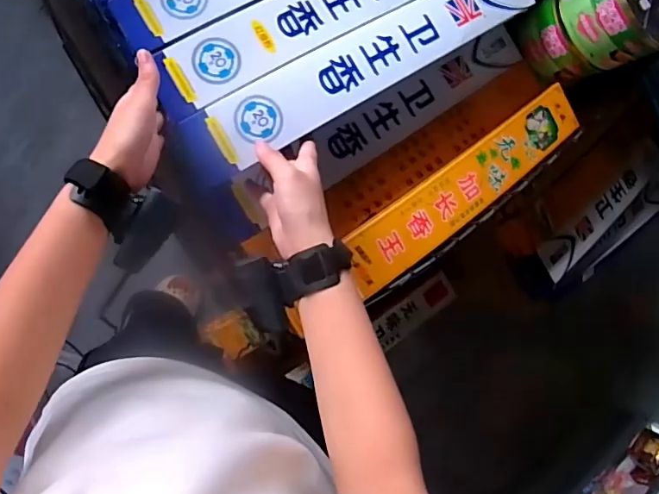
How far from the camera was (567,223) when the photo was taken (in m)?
0.92

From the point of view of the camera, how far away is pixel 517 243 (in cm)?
90.2

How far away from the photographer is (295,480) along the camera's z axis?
1.335 feet

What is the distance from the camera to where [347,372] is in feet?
1.37

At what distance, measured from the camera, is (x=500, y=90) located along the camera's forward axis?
70.5 cm

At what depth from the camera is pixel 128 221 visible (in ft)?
1.29

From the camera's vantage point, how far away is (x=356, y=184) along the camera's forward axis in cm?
63.3

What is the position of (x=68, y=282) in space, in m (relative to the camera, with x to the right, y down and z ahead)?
(-0.188, 0.028, 0.352)

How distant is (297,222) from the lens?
0.45m

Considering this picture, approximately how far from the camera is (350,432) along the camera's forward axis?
1.327 feet
